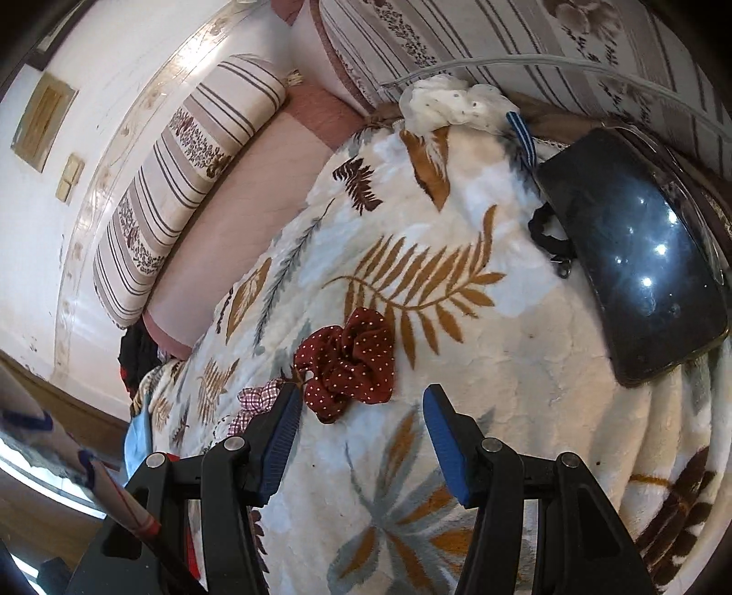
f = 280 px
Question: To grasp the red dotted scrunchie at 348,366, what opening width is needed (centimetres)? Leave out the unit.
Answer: 6.3

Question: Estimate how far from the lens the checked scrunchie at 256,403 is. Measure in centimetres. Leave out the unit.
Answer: 26.0

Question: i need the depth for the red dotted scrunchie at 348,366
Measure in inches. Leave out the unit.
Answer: 7.5

